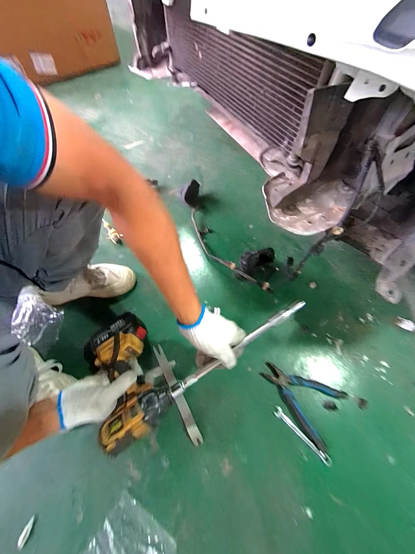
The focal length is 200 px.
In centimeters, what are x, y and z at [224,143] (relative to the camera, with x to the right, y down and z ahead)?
(8.5, -68.2, 101.3)

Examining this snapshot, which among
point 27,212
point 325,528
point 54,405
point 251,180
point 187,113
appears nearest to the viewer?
point 27,212

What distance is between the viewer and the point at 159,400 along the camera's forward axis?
0.342m

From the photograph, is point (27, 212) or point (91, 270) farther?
point (91, 270)

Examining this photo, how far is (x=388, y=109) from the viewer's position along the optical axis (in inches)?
13.10

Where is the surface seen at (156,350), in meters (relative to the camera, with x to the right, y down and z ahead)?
(-0.136, 0.194, 0.521)

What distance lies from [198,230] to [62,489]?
0.726 metres

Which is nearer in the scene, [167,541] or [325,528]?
[167,541]

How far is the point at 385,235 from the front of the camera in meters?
0.467

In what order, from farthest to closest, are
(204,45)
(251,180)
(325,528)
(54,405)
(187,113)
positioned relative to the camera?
(187,113), (251,180), (204,45), (325,528), (54,405)

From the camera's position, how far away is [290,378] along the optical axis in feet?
1.580

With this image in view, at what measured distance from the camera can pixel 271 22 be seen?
1.134 feet

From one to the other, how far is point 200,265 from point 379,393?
0.573m

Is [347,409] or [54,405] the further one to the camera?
[347,409]

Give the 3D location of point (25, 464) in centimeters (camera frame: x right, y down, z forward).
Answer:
(-38.2, 39.4, 41.6)

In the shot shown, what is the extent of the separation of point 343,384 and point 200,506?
405 millimetres

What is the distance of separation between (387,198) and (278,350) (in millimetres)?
549

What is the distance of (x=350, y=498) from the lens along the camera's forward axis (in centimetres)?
39.0

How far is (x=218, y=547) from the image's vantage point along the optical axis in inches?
14.09

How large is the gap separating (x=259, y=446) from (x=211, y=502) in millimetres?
140

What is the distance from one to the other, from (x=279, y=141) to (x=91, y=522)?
0.867 m

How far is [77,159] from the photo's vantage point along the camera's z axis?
20.7 centimetres

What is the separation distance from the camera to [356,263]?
2.140ft
